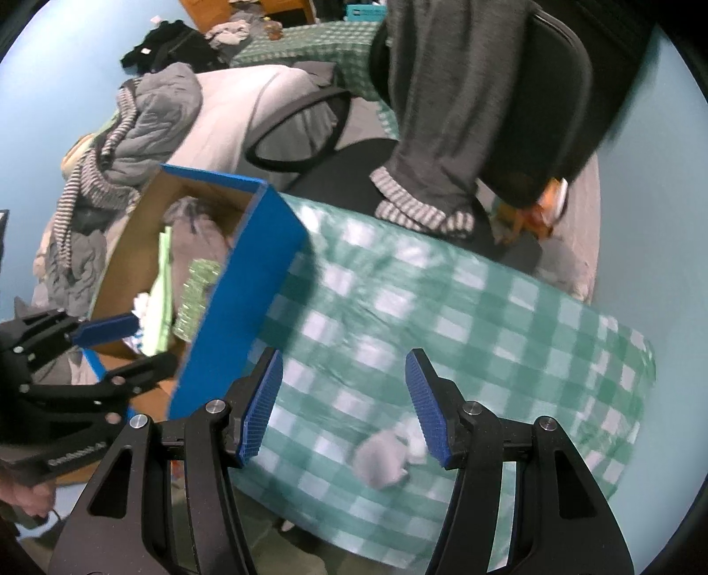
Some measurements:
The vector from the pale sock at (385, 458) to the surface at (544, 202) has a length of 78.9 centimeters.
Between the pale sock at (385, 458) and the surface at (244, 171), the one lying at greater depth is the surface at (244, 171).
The distance from the camera to the surface at (544, 202) comes out to 61.1 centimeters.
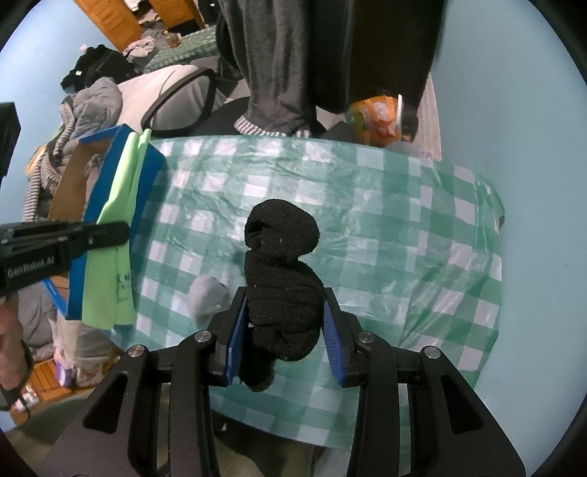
The vector from the surface at (114, 236) to the small pale sock at (207, 299) has a length of 12.0 centimeters.
Between the surface at (300, 349) and the small pale sock at (207, 299), the one lying at greater depth is the small pale sock at (207, 299).
The distance from the camera to the surface at (405, 252) comes out to 22.9 centimeters.
